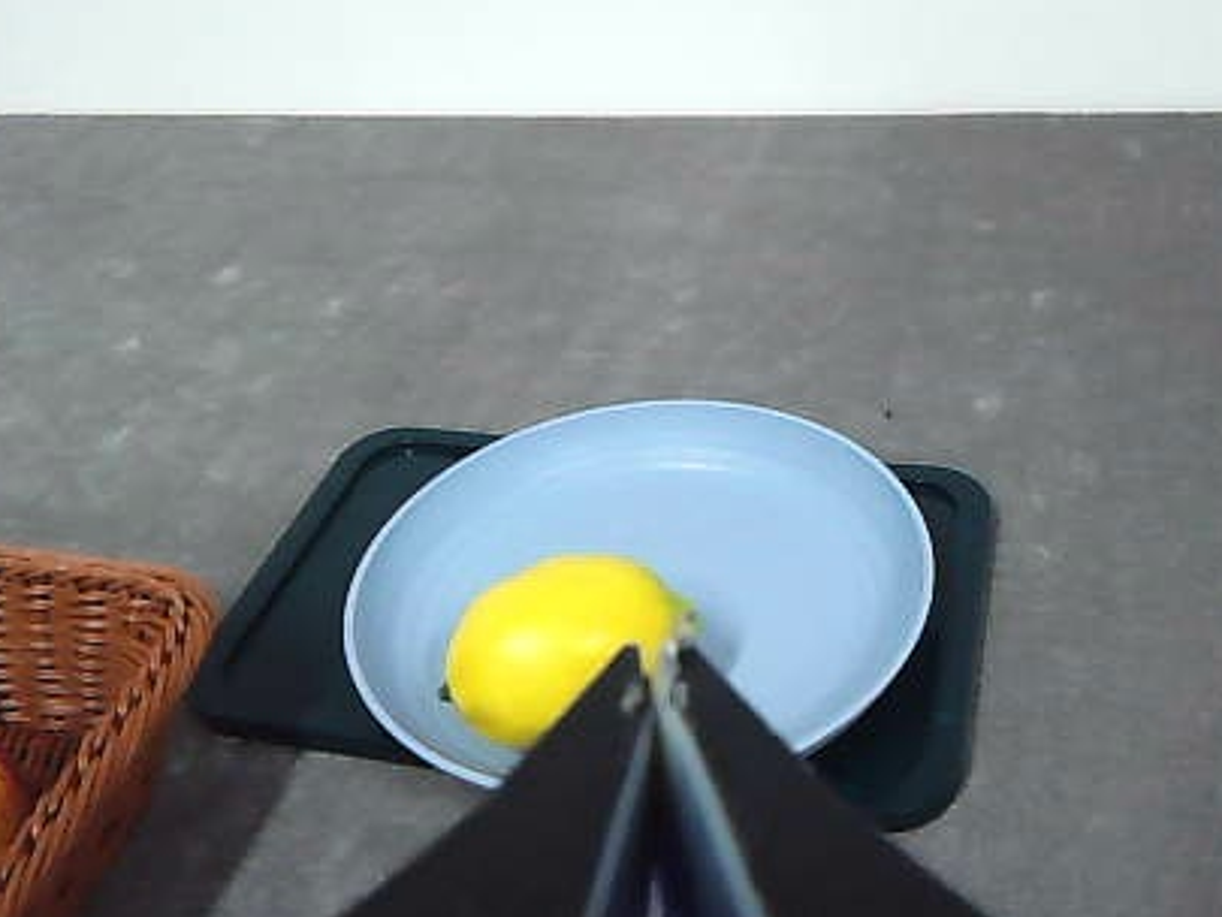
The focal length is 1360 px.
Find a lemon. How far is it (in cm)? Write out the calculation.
Position in the image: (550, 634)
Edges: (450, 704), (655, 576)
Span in pixels = √((655 − 450)² + (704 − 576)²) = 242 px
Physical span ≈ 7.3 cm
Depth = focal length × physical span / span in pixels = 1360 × 7.3 / 242 = 41.0 cm
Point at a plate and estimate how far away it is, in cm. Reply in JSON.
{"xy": [770, 532], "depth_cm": 50.0}
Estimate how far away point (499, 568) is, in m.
0.50
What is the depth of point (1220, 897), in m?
0.38
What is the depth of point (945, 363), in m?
0.59
